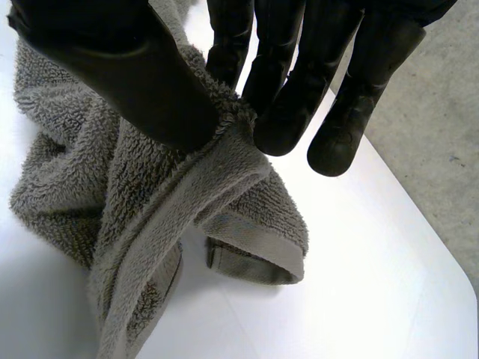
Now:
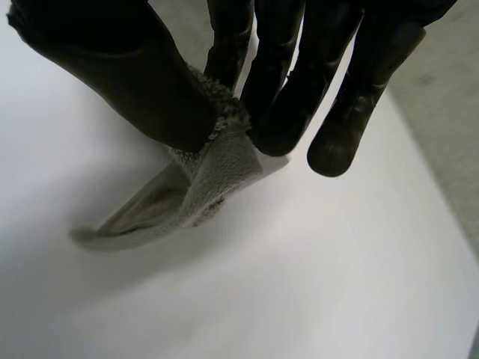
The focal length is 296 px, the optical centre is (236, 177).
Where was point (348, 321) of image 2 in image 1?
out of view
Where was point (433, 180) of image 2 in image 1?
[401, 188]
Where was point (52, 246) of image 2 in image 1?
out of view
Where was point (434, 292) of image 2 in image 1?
[429, 315]
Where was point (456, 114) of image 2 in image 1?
[411, 119]
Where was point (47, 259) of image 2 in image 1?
out of view
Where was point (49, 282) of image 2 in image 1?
out of view
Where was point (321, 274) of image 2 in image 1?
[304, 335]
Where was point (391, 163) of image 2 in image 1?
[357, 178]
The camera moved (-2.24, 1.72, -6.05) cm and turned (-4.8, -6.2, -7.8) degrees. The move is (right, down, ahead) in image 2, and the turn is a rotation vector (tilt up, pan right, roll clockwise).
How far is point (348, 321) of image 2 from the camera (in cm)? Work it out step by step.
In image 1: out of view, so can't triangulate
Depth by eye: about 29.9 cm
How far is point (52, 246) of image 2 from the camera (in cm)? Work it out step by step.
In image 1: out of view, so can't triangulate
Depth by eye: about 17.0 cm
